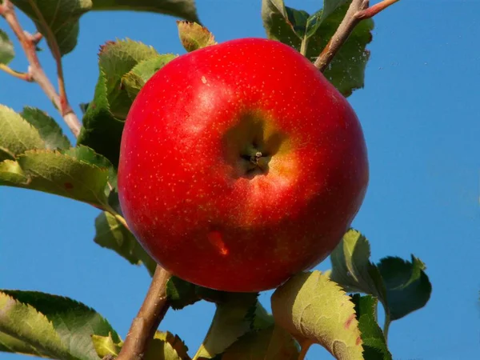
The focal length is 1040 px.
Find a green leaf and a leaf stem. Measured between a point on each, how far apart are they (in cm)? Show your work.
Green leaf: pixel (111, 97), depth ≈ 36.5 cm
Leaf stem: pixel (386, 326), depth ≈ 39.9 cm
Offset across the image ≈ 13.2 cm
Depth offset = 39.9 - 36.5 = 3.4 cm
Total distance = sqrt(offset across the image^2 + depth offset^2) = sqrt(13.2^2 + 3.4^2) = 13.6 cm
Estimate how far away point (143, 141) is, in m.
0.305
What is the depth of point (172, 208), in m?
0.297
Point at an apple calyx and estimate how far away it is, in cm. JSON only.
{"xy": [256, 161], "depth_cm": 30.7}
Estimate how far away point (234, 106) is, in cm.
29.9
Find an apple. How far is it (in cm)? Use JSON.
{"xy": [241, 166], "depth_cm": 30.4}
